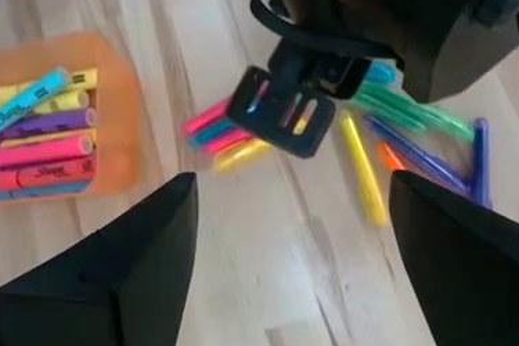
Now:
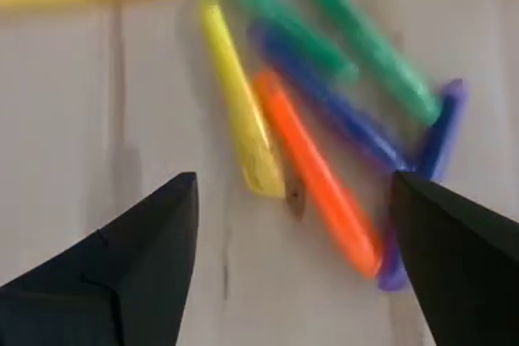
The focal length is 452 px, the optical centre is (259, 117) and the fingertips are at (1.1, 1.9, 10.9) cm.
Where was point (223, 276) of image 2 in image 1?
[390, 274]
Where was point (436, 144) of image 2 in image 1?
[479, 166]
